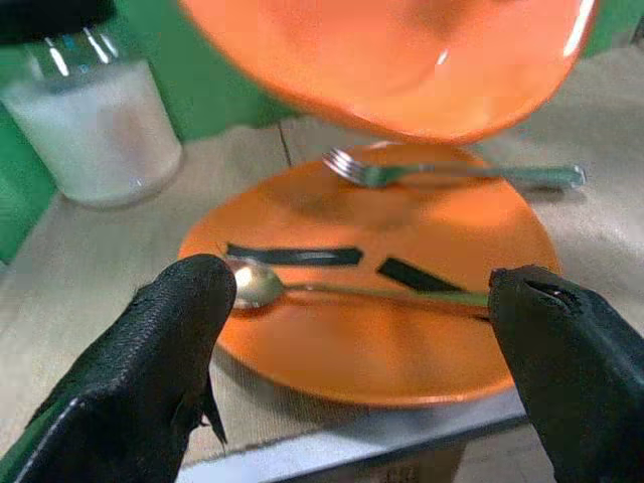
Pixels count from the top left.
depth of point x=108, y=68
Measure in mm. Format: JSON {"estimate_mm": 296}
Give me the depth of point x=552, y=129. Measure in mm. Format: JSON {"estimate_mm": 335}
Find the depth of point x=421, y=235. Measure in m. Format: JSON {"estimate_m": 0.257}
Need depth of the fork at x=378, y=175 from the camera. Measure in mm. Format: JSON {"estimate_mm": 296}
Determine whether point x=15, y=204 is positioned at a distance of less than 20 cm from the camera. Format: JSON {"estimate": false}
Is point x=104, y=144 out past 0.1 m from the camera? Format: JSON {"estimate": true}
